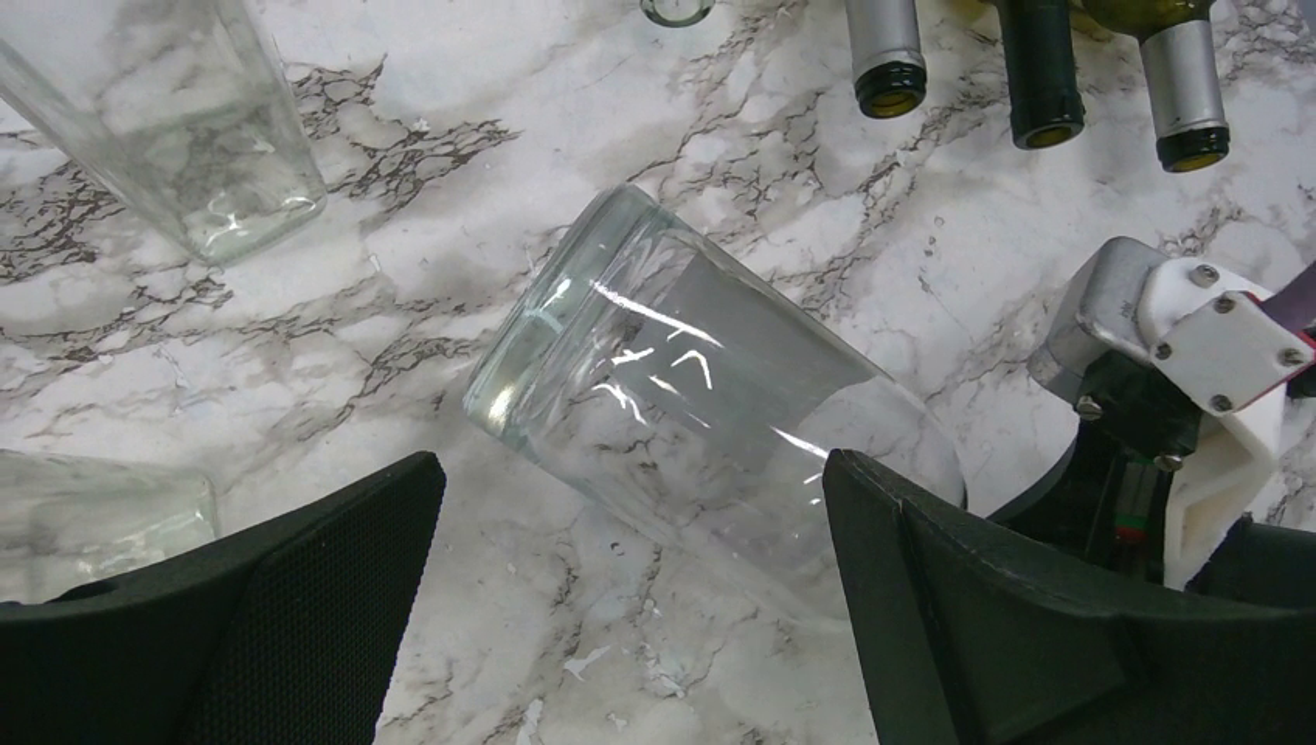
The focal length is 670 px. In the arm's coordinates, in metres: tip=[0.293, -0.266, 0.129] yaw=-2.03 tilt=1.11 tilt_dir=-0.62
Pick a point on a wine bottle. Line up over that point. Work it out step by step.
Wine bottle: at (1057, 112)
Where the gripper would land: (551, 491)
Error right in the image ≈ 0.214 m
Error up in the image ≈ 0.168 m
Image right, in the arm's axes = (cos(yaw), sin(yaw)) = (cos(-2.03), sin(-2.03)) = (-0.443, -0.896)
Image up, in the arm's axes = (-sin(yaw), cos(yaw)) = (0.896, -0.443)
Move = error right · image right + error up · image up = 0.214 · (-0.443, -0.896) + 0.168 · (0.896, -0.443) = (0.056, -0.266) m
Target = tip + move = (0.293, -0.266) + (0.056, -0.266) = (0.349, -0.532) m
Distance to move = √(0.056² + (-0.266)²) = 0.272 m
Already lined up (within 0.02 m)? 0.272 ≥ 0.02, so no
